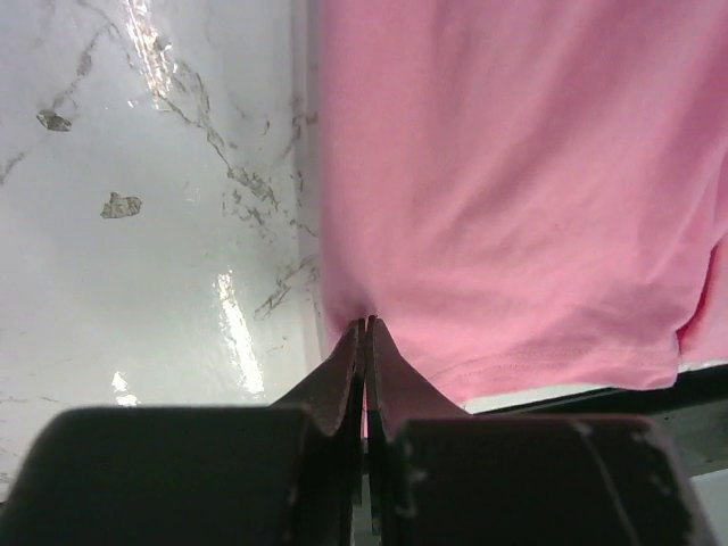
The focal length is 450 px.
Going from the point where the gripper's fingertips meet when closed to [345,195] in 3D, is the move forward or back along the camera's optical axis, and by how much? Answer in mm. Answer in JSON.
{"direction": "back", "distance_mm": 21}

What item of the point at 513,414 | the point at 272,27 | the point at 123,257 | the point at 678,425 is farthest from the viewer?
the point at 678,425

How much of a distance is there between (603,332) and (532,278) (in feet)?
0.165

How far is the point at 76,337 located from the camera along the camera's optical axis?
14.4 centimetres

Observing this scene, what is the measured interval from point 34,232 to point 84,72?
48 mm

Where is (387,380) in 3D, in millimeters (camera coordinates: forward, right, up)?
(93, 4, -22)

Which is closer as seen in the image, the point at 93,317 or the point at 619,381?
the point at 93,317

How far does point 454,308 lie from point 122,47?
126mm

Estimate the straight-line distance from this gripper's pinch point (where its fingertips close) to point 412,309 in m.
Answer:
0.022

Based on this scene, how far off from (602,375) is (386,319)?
0.111 metres

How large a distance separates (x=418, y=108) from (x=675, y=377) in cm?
18.1

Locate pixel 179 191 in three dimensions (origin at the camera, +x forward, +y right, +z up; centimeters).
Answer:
(12.0, -5.2, 2.2)

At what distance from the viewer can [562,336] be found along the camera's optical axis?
0.186 metres

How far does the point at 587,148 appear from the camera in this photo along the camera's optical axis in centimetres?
13.5

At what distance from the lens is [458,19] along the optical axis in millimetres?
106

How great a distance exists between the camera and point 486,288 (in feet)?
0.531

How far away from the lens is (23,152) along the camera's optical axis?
10.5 centimetres

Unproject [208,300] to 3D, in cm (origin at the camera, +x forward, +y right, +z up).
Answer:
(14.6, -5.3, -0.8)

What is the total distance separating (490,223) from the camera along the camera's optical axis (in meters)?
0.145

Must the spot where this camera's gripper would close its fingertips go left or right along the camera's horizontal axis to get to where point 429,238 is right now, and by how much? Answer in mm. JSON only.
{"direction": "right", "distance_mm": 21}

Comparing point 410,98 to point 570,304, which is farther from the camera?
point 570,304

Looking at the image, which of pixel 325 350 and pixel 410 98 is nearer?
pixel 410 98

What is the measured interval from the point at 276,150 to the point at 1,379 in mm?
124

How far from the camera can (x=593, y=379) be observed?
0.201 metres

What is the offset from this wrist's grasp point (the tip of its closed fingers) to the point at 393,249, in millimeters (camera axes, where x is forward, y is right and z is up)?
(-5, 9, 27)

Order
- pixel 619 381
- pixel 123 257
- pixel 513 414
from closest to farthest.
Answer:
pixel 123 257, pixel 619 381, pixel 513 414

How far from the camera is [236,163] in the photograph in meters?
0.118
